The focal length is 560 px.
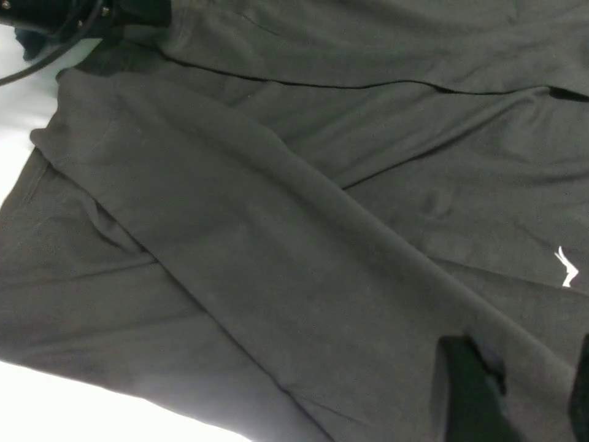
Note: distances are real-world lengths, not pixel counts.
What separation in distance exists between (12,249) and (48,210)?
0.132ft

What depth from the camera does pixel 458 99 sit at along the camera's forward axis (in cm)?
43.7

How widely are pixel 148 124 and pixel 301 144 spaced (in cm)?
13.8

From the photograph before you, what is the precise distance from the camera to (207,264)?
0.41 m

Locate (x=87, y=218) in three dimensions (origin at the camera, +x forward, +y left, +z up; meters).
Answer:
(0.455, 0.165, 0.002)

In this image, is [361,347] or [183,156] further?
[183,156]

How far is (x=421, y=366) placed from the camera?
354mm

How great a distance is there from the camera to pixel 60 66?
54.3 cm

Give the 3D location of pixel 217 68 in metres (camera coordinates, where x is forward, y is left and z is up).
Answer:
(0.500, 0.068, 0.135)

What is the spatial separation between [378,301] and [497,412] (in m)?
0.30

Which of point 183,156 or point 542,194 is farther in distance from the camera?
point 183,156

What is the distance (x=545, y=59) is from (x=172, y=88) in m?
0.31

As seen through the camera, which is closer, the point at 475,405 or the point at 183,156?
the point at 475,405

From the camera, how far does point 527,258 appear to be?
373 millimetres

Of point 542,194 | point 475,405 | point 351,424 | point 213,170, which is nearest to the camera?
point 475,405

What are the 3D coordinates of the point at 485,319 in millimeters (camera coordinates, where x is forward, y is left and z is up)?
(358, -125, -64)

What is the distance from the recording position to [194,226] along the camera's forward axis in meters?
0.43

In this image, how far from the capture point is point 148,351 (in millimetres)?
394

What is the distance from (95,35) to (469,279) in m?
0.36

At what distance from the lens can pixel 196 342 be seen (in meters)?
0.39

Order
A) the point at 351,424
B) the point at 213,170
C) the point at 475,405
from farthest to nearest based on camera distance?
the point at 213,170 > the point at 351,424 > the point at 475,405

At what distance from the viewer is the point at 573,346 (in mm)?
342

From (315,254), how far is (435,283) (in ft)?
0.28
